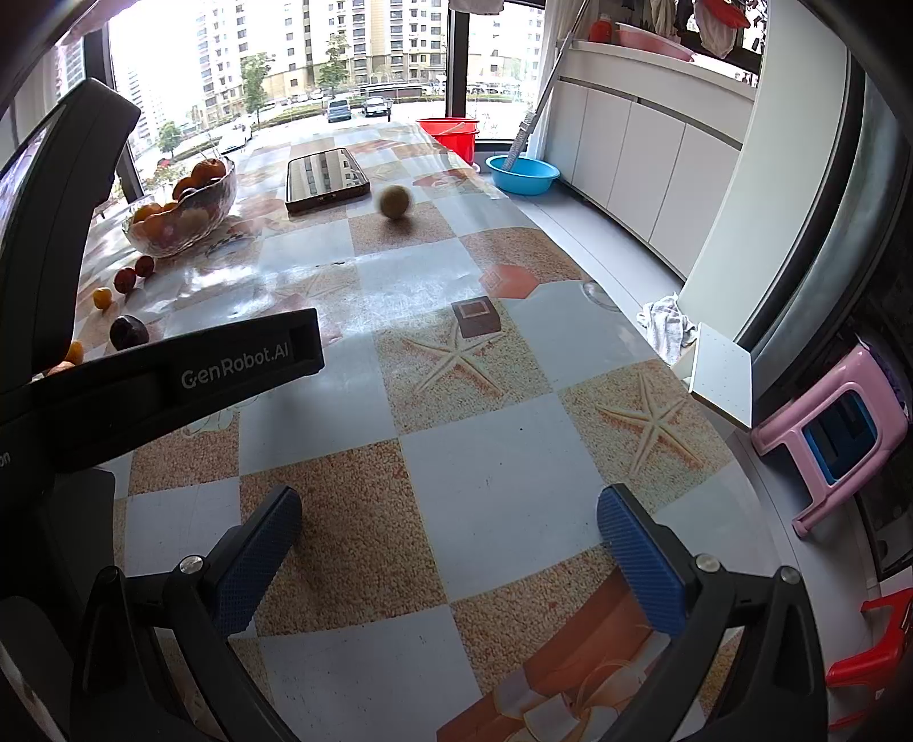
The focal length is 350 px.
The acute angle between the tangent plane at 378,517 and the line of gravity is 89 degrees.
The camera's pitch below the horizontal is 52 degrees.
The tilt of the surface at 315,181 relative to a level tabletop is 1 degree.
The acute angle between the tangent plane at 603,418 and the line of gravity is 86 degrees.
